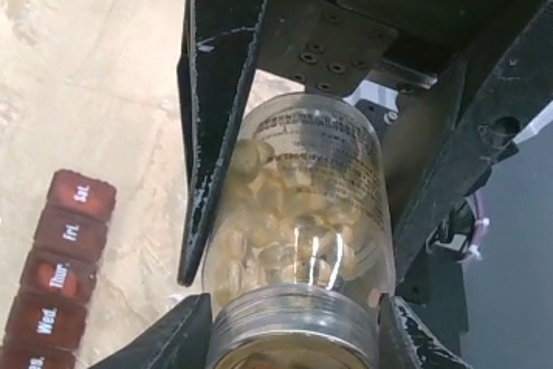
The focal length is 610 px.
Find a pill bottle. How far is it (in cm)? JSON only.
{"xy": [298, 259], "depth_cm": 13.9}
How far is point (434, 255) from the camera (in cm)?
53.4
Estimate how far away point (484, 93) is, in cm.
14.6
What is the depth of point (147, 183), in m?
0.435
